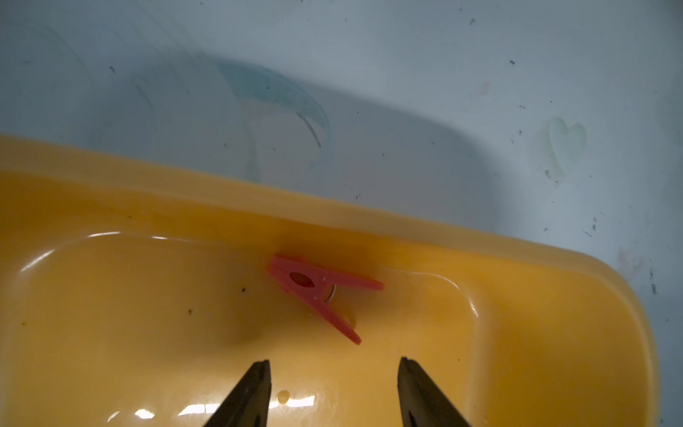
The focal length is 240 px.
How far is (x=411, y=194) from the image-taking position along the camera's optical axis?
0.131 meters

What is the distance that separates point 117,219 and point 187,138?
0.040 meters

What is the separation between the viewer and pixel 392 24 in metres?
0.126

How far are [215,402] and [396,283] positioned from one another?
0.322 ft

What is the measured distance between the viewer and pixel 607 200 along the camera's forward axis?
0.168 m

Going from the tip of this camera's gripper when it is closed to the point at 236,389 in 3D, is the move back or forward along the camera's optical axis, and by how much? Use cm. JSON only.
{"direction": "back", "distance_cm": 1.9}

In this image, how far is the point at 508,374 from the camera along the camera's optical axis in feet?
0.430

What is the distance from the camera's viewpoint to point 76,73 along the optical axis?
3.71 inches

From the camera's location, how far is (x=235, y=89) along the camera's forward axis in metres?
0.108

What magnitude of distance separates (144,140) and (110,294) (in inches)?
2.37

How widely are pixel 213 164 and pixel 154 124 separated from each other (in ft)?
0.089

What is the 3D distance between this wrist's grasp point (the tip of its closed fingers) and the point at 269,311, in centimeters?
3.6

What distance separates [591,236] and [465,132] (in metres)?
0.119

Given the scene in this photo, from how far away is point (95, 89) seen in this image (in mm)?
96

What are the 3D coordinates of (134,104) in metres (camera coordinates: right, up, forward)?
(-0.083, 0.048, 0.099)

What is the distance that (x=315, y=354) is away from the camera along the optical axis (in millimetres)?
117

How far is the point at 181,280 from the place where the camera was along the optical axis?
0.330ft

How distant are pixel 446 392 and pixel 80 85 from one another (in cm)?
21.9

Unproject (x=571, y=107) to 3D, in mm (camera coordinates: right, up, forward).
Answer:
(156, 74, 157)

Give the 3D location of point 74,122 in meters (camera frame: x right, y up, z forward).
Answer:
(-0.103, 0.039, 0.094)

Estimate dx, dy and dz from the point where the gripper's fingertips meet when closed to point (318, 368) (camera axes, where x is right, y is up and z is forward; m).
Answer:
(-0.008, -0.014, 0.022)

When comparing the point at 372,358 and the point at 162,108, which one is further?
the point at 372,358

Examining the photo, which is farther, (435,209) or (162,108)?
(435,209)

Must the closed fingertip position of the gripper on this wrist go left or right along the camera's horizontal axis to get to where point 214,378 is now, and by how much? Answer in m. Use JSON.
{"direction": "left", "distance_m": 0.053}

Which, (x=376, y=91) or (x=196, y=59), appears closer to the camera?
(x=196, y=59)
